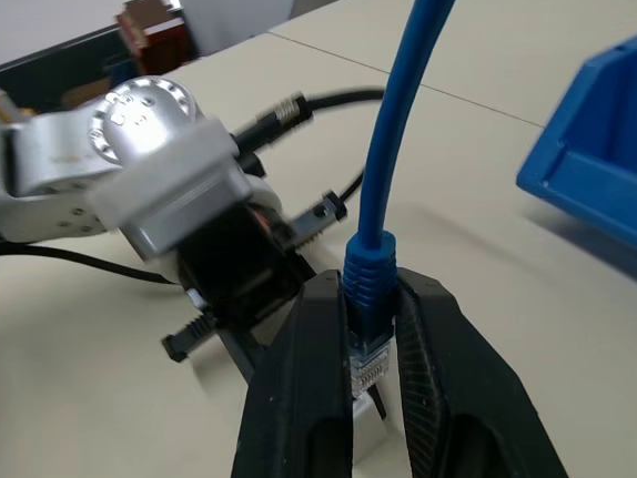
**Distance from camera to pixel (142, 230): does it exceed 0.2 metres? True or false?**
false

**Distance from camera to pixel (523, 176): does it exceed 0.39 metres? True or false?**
false

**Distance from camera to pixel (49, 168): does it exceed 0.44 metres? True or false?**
false

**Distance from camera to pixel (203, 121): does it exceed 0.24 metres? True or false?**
false

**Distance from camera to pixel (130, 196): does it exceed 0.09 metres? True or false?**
true

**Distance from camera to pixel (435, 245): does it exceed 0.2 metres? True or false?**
true

